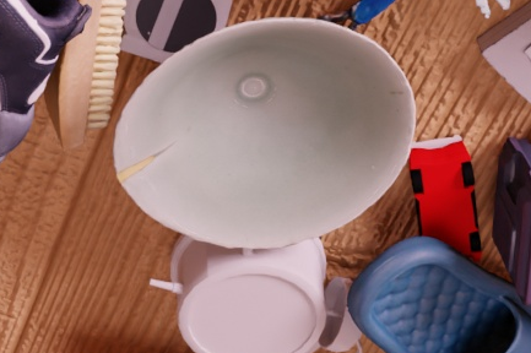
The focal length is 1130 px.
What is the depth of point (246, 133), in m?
0.636
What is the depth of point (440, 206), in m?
0.711
